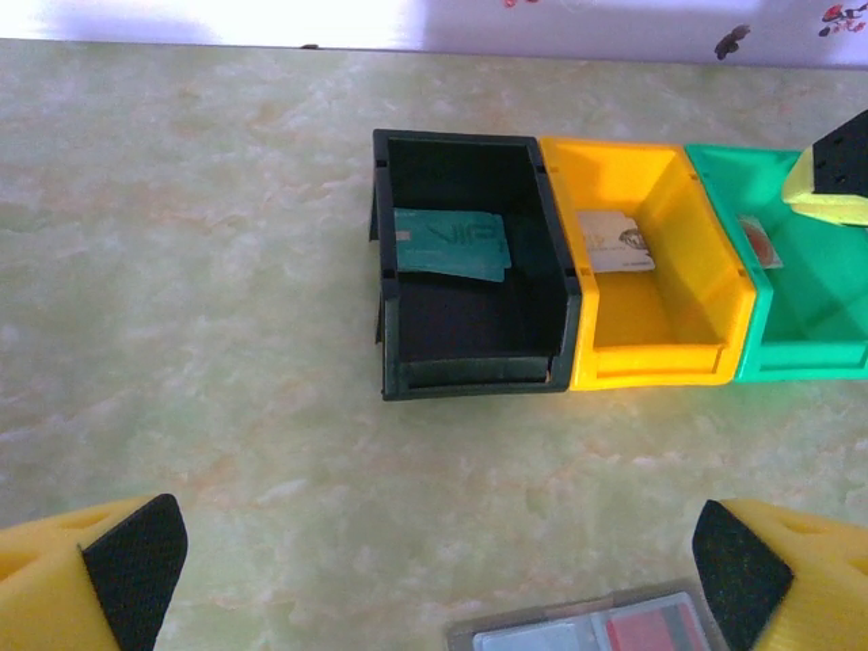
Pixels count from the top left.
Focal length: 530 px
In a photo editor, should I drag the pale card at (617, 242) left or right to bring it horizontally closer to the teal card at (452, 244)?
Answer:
left
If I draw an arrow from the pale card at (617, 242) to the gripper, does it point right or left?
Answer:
left
